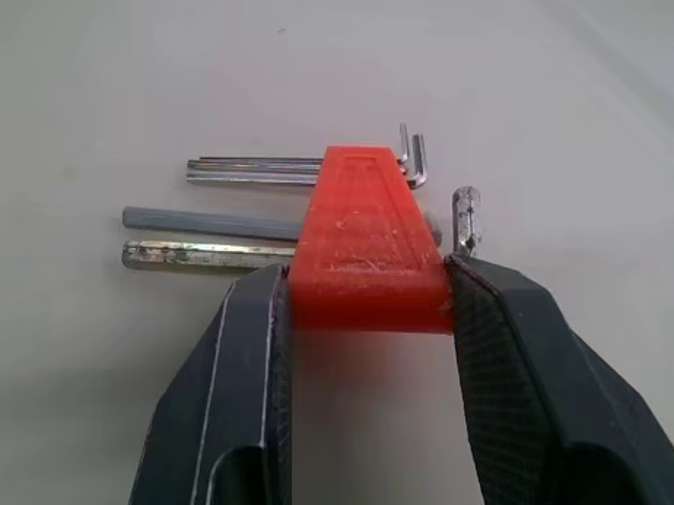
Measured from the camera, is the hex key holder located at column 366, row 243 farther than the surface at column 636, row 412?
[A] No
[B] Yes
[B] Yes
The surface at column 150, row 278 is how far from the camera?
[A] 0.053 metres
[B] 0.110 metres
[B] 0.110 metres
Depth to the surface at column 191, row 386, please.
[A] 0.133 metres
[B] 0.032 metres
[C] 0.065 metres
[D] 0.015 metres
[C] 0.065 metres
For this image, is the surface at column 266, row 269 less than 0.15 metres away from the camera?
[A] Yes
[B] No
[A] Yes
Estimate depth: the surface at column 452, row 327.
[A] 0.092 metres
[B] 0.155 metres
[C] 0.262 metres
[D] 0.442 metres
[A] 0.092 metres
Is the surface at column 48, row 406 more distant from the camera than 0.2 metres?
[A] Yes
[B] No
[B] No
In this picture, how far from the camera is the surface at column 28, row 426?
[A] 0.046 metres
[B] 0.302 metres
[C] 0.086 metres
[D] 0.161 metres
[C] 0.086 metres
